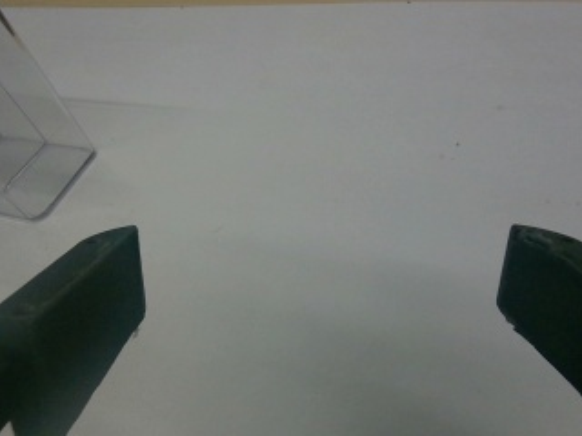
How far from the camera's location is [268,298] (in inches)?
6.68

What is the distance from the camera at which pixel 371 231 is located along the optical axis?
7.22 inches

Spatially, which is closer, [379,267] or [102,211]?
[379,267]

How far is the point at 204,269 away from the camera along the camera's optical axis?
0.183 metres

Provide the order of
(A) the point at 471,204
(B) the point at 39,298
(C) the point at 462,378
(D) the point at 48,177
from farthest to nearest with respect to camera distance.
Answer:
(D) the point at 48,177 > (A) the point at 471,204 > (C) the point at 462,378 > (B) the point at 39,298

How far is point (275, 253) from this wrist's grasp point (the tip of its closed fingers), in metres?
0.072

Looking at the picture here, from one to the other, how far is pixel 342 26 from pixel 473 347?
0.809 ft

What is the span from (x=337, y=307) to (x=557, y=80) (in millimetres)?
188

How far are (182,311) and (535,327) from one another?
13.3cm

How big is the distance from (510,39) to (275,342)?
0.245 metres

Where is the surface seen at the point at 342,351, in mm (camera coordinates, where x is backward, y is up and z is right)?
(-152, -51, 20)

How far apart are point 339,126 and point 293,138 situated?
0.027m

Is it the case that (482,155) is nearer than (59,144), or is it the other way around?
(482,155)

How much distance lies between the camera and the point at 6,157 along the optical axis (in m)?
0.214

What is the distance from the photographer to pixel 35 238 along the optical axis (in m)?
0.208

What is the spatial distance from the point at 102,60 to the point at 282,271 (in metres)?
0.259

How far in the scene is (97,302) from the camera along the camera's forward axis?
0.234 feet

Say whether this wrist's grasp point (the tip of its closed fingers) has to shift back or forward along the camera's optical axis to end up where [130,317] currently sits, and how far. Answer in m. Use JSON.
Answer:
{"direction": "back", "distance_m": 0.030}

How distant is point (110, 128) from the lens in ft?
0.854

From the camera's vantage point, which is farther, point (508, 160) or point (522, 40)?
point (522, 40)

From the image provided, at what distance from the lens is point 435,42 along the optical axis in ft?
0.880

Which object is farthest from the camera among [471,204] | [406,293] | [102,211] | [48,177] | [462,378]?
[48,177]

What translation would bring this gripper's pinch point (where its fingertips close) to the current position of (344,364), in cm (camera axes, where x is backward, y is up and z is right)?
(-3.6, -4.9, 1.4)

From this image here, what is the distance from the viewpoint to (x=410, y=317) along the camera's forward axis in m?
0.157

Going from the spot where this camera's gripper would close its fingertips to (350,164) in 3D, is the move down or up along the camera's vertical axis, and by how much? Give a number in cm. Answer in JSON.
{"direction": "up", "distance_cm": 3.5}

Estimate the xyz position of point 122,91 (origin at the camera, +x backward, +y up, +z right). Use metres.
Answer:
(-0.287, 0.093, -0.124)

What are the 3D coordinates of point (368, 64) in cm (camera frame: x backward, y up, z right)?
(-26.3, 10.2, 5.1)
